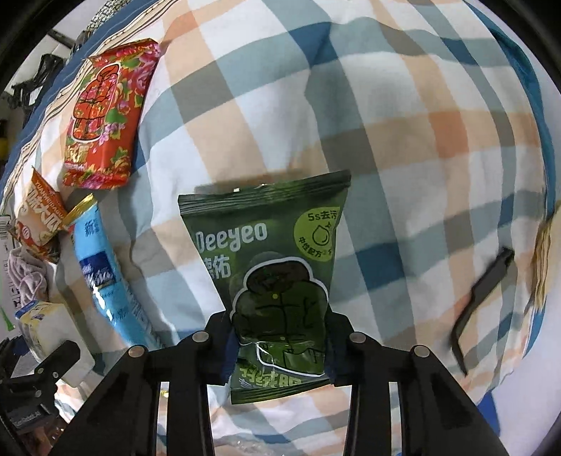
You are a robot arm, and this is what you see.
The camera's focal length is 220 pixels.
Q: Less than 0.2 metres from the camera: is that where the spot at pixel (350, 142) is? Yes or no?
A: yes
Q: Camera-to-spot at pixel (249, 426) range? Answer in a sentence.
A: The spot at pixel (249, 426) lies at roughly 0.127 metres from the camera.
Q: How far away does the spot at pixel (284, 227) sit from the point where this was shot? Answer in a sentence.
A: The spot at pixel (284, 227) appears at a camera distance of 0.084 metres.
Q: Depth reading at the spot at pixel (405, 213)? Answer in a sentence.
A: The distance from the camera to the spot at pixel (405, 213) comes out to 0.093 metres.
Q: depth from camera for the spot at pixel (289, 419)
Answer in a sentence.
A: The spot at pixel (289, 419) sits 0.124 metres from the camera.
